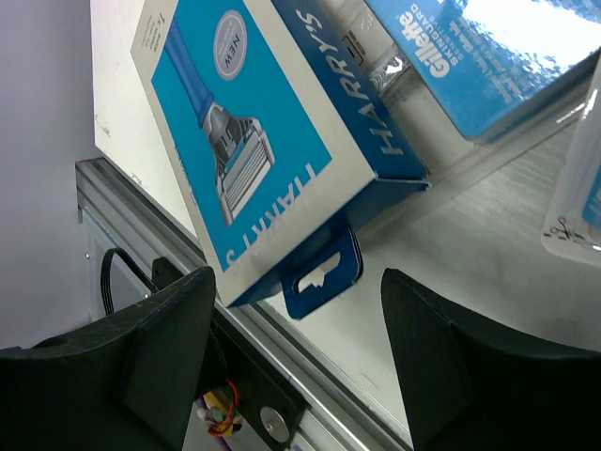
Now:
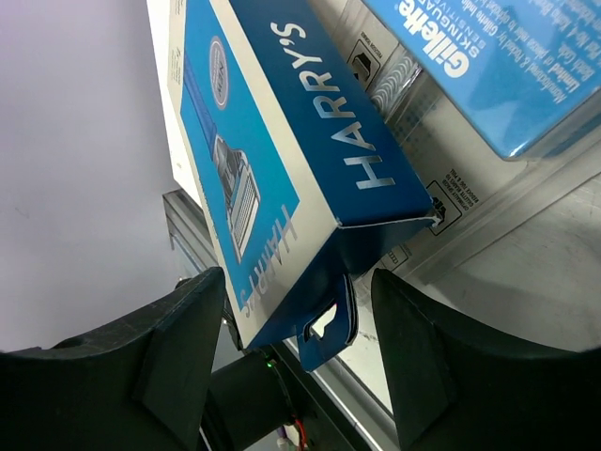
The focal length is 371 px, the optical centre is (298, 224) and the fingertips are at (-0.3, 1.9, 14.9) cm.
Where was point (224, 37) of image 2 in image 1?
[248, 12]
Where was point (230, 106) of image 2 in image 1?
[243, 77]
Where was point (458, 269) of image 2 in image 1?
[409, 226]
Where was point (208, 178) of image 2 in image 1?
[189, 145]
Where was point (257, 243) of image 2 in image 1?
[261, 203]
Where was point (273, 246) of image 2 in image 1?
[287, 202]
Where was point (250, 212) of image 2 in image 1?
[255, 175]
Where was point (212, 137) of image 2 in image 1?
[205, 105]
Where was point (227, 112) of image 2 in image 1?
[236, 82]
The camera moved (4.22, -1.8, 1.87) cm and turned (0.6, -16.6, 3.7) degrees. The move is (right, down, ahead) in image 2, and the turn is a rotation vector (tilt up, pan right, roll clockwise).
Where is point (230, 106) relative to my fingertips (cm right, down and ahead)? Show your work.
Match in image 1: (243, 77)
Lens distortion: small
Without the rotation = (243, 77) rotated by (-0.6, 16.6, -3.7) degrees = (342, 82)
Shift in x = 342 - 230 = 112 px
Pixels from centre = 342 - 298 = 44 px
Depth = (focal length * move right - pixels from centre * move ahead) / shift = (371 * 4.22 - 44 * 1.87) / 112 = (1565.62 - 82.28) / 112 = 1483.34 / 112 = 13.2 cm
Right of the camera = (x - centre x) * depth / focal length = (230 - 298) * 13.2 / 371 = -2.4 cm
Down from the camera = (y - centre y) * depth / focal length = (106 - 224) * 13.2 / 371 = -4.2 cm
Offset = (right, down, depth) - fingertips = (-2.4, -4.2, 13.2) - (-0.3, 1.9, 14.9) = (-2.1, -6.1, -1.7) cm
If I closed now, would that point be between the fingertips? no
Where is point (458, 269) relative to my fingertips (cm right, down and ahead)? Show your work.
Match in image 1: (409, 226)
Lens distortion: small
Without the rotation = (409, 226) rotated by (-0.6, 16.6, -3.7) degrees = (541, 218)
Shift in x = 541 - 458 = 83 px
Pixels from centre = 541 - 298 = 243 px
Depth = (focal length * move right - pixels from centre * move ahead) / shift = (371 * 4.22 - 243 * 1.87) / 83 = (1565.62 - 454.41) / 83 = 1111.21 / 83 = 13.4 cm
Right of the camera = (x - centre x) * depth / focal length = (458 - 298) * 13.4 / 371 = 5.8 cm
Down from the camera = (y - centre y) * depth / focal length = (269 - 224) * 13.4 / 371 = 1.6 cm
Offset = (right, down, depth) - fingertips = (5.8, 1.6, 13.4) - (-0.3, 1.9, 14.9) = (6.1, -0.3, -1.5) cm
If I closed now, would that point be between the fingertips? no
